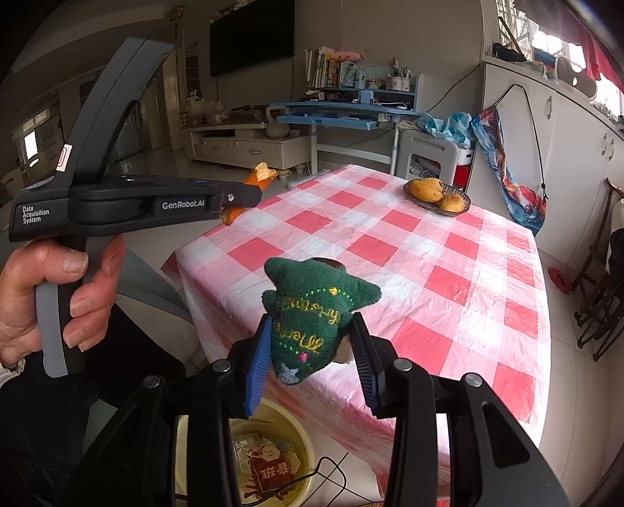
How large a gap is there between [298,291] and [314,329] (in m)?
0.02

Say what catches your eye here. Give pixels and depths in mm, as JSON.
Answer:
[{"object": "yellow bin", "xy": [286, 415], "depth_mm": 298}, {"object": "green felt Christmas-tree toy", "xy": [312, 308], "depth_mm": 112}, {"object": "peel", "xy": [260, 173], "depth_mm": 195}]

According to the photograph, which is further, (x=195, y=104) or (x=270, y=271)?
(x=195, y=104)

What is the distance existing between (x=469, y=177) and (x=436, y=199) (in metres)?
0.91

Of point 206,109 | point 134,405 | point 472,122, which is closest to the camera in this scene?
point 134,405

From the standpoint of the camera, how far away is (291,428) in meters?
0.32

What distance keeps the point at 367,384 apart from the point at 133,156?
5.00 meters

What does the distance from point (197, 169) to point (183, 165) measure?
1.313 ft

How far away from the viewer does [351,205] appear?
427 millimetres

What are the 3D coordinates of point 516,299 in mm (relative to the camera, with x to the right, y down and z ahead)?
(276, 51, 234)

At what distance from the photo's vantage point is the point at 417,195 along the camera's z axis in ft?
1.43

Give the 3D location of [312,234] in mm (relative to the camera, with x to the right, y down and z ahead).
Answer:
(0, -40, 350)

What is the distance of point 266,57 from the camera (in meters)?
1.47

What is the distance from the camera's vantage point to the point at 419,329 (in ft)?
0.71

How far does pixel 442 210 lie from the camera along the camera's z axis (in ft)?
1.29

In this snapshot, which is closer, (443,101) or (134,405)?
(134,405)

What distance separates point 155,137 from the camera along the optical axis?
3.25 meters

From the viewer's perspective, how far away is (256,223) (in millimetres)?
372
